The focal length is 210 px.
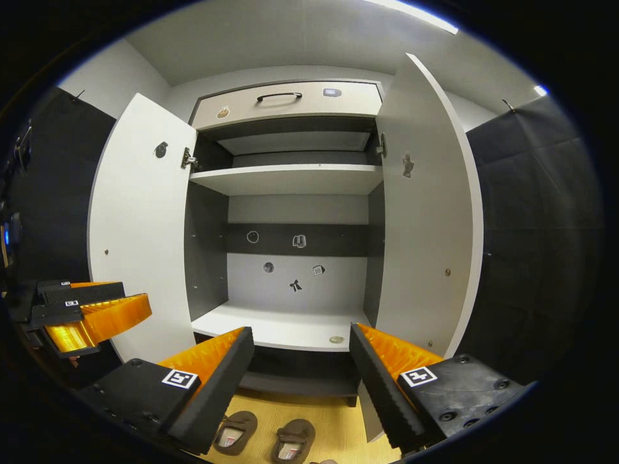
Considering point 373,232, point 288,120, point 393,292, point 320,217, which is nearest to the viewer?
point 393,292

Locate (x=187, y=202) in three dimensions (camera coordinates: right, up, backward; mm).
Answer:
(-321, 93, -476)

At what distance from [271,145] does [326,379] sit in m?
0.884

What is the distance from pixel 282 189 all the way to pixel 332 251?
0.924 feet

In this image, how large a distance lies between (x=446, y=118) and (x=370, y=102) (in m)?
0.357

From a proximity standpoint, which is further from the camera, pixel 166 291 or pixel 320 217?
pixel 320 217

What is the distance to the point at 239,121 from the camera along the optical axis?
453 millimetres

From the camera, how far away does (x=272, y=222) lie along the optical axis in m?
0.705

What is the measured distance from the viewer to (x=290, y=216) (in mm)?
702

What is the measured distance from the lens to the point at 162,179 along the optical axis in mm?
363

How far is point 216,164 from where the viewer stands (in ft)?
1.985

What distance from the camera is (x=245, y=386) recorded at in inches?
15.92

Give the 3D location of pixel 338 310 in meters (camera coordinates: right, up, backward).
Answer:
(0.101, -0.304, -0.654)

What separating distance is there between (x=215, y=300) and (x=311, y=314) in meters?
0.324

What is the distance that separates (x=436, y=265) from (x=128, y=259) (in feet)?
1.596

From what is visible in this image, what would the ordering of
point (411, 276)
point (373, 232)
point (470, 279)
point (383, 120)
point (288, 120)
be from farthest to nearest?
point (373, 232)
point (288, 120)
point (383, 120)
point (411, 276)
point (470, 279)

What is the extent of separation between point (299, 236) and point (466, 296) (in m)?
0.586

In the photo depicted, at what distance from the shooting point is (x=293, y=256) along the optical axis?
69.3cm

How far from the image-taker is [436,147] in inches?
7.63

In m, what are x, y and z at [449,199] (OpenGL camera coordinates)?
(0.150, 0.040, -0.182)

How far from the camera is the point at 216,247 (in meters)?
0.639

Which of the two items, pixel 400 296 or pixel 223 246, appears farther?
pixel 223 246

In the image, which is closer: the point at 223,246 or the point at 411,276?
the point at 411,276
